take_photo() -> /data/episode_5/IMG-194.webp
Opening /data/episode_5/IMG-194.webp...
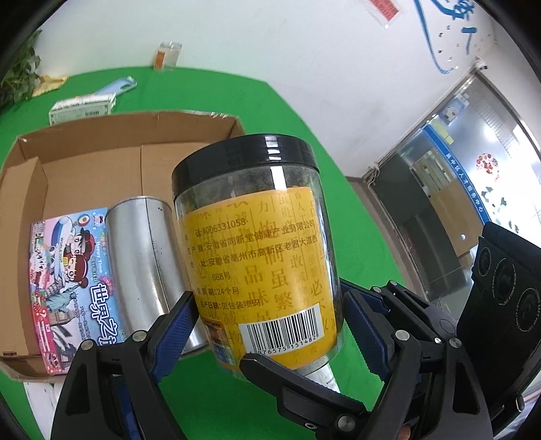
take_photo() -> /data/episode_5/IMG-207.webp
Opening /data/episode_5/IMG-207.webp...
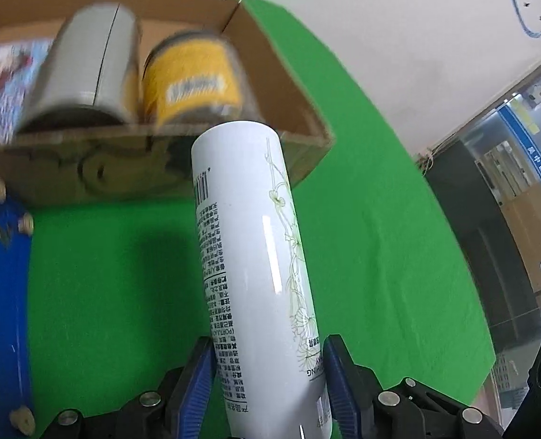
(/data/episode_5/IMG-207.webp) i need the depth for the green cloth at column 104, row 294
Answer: Somewhere near 15.1 cm.
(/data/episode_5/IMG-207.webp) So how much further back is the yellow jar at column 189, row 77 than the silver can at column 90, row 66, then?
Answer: Looks like 4.1 cm.
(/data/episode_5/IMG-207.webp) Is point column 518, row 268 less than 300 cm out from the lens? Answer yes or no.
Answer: Yes
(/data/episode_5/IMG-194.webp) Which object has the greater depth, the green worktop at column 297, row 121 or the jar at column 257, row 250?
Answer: The green worktop, by depth.
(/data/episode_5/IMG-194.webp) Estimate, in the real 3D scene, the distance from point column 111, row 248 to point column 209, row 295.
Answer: Looks like 18.2 cm.
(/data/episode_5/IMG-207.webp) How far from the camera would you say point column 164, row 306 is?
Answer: Roughly 16.8 cm.
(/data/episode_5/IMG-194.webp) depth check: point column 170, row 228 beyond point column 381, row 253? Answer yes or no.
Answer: No
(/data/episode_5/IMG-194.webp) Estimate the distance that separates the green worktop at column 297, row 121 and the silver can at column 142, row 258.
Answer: My estimate is 75.6 cm.
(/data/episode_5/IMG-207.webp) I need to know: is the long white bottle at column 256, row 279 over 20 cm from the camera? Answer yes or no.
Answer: No
